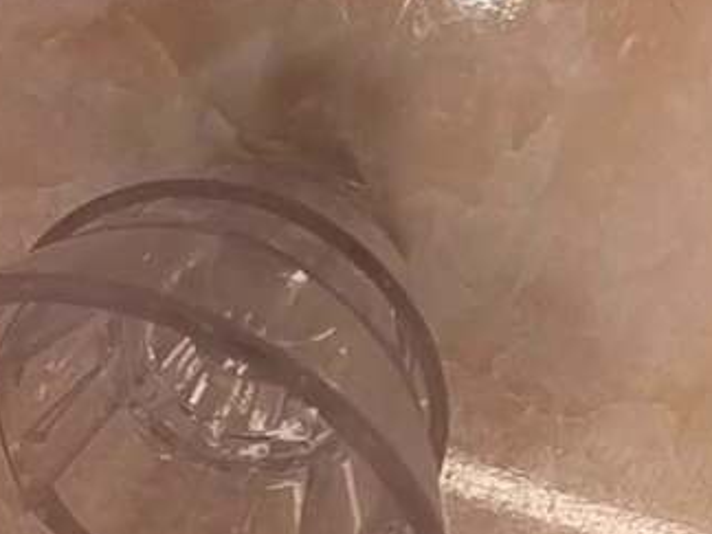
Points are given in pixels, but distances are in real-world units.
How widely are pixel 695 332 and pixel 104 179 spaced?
0.177 meters

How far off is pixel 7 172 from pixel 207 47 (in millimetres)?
72

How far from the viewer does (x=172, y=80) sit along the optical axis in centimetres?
20.4

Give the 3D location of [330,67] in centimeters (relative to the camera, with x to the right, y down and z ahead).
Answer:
(-0.7, -5.3, 20.0)

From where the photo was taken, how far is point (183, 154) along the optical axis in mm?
208

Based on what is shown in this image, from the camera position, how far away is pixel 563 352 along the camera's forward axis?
0.217m

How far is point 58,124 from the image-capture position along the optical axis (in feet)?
0.686

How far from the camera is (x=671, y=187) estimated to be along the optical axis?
0.202 m

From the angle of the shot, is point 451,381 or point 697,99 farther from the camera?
point 451,381

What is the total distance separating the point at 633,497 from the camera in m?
0.229

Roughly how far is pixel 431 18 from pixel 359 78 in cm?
2.5

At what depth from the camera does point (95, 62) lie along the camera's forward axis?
203mm

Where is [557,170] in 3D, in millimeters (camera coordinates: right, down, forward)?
(54, -26, 203)

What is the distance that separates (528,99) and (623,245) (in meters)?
0.049

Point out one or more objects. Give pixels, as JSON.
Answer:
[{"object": "clear glass", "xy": [148, 429]}]

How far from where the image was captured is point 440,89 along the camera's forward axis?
0.655 feet

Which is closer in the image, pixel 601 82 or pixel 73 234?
pixel 601 82

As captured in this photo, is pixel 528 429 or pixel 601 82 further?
pixel 528 429
